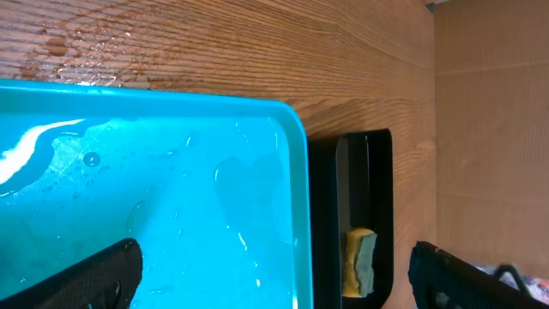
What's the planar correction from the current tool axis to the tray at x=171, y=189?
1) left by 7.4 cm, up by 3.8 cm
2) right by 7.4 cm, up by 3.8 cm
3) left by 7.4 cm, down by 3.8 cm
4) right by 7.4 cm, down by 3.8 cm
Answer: 3
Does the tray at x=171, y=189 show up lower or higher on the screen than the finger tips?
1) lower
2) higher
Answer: 2
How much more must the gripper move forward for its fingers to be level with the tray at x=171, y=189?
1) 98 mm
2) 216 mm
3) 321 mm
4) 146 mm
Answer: 1
